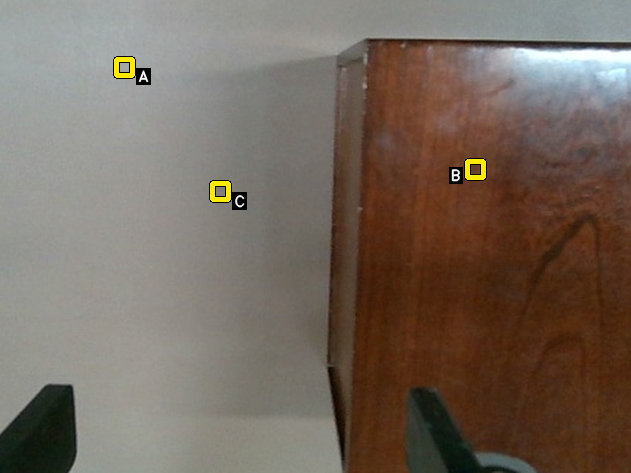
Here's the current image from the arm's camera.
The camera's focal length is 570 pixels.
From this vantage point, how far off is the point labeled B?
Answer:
15.2 inches
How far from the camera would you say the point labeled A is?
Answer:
21.9 inches
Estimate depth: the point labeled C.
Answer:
23.4 inches
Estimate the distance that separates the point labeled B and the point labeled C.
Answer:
11.6 inches
